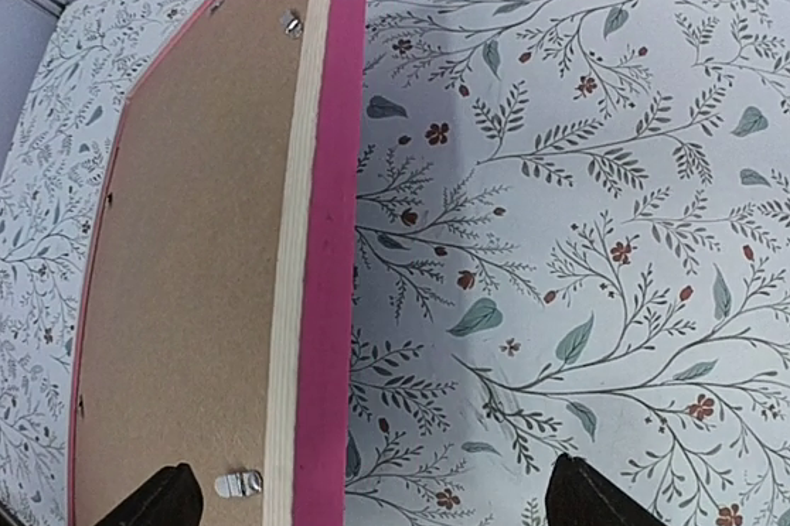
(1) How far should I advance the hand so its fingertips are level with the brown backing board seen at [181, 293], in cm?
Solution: 12.8 cm
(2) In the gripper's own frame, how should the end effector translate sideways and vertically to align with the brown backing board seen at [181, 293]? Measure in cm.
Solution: left 8.9 cm / down 2.7 cm
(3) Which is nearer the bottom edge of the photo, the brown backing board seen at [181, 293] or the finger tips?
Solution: the finger tips
